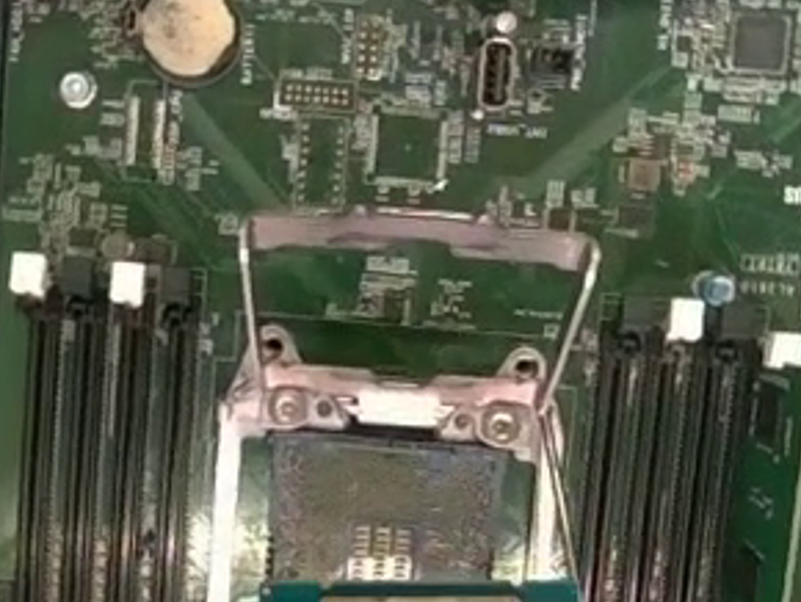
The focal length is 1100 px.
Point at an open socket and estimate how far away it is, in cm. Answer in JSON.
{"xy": [377, 517], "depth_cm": 24.3}
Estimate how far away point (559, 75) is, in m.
0.236
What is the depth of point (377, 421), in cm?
23.9
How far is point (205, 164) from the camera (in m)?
0.239
